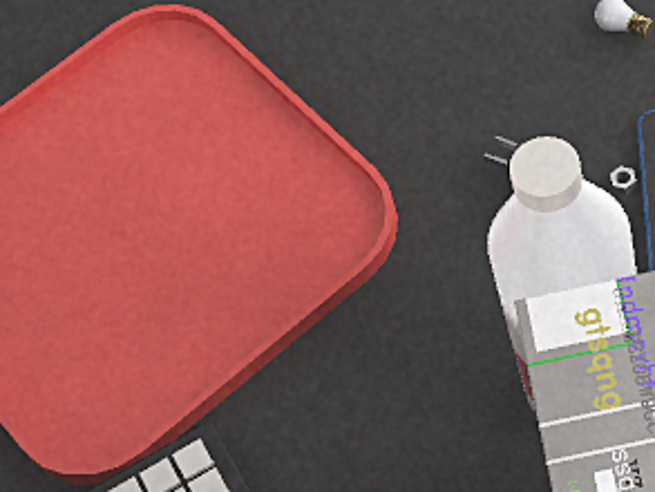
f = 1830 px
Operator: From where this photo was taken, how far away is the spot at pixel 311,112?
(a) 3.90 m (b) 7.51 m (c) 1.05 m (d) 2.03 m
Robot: c
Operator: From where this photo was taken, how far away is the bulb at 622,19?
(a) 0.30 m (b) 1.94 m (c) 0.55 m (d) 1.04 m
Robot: d
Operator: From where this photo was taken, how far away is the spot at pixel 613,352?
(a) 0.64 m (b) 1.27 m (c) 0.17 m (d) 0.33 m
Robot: a
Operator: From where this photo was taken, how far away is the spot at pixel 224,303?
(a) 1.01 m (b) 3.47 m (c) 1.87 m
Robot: a
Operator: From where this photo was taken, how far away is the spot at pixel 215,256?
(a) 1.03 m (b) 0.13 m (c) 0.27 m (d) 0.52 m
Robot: a
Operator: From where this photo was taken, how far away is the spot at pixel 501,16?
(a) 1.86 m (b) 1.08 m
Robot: b
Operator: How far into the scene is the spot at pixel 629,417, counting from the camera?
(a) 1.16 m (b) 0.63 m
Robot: b
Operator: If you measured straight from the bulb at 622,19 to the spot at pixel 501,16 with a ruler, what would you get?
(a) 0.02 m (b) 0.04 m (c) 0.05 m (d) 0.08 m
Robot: d
